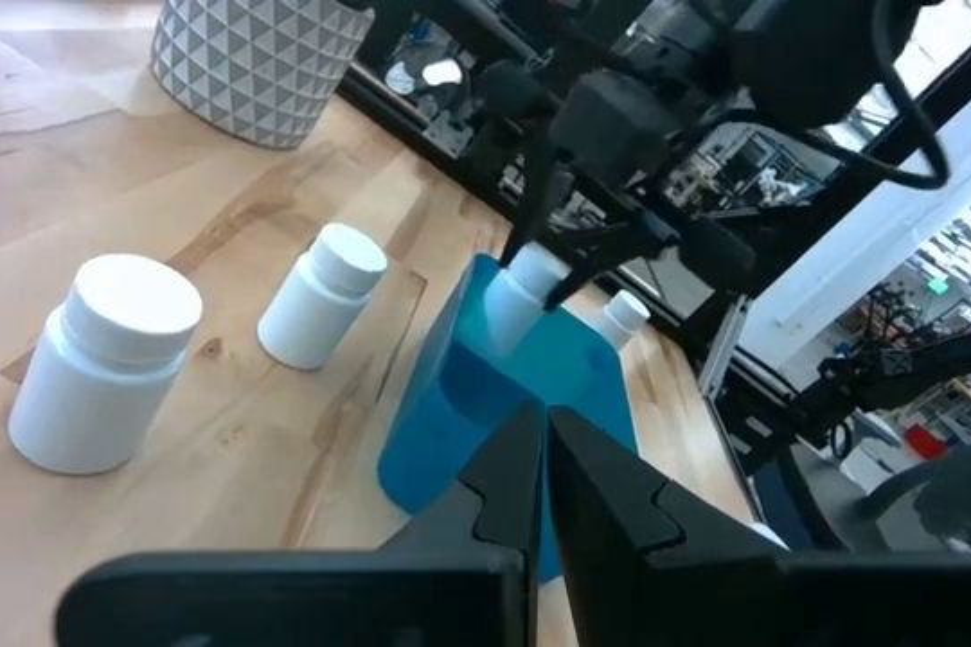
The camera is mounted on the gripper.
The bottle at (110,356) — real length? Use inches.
3
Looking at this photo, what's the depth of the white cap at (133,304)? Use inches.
7
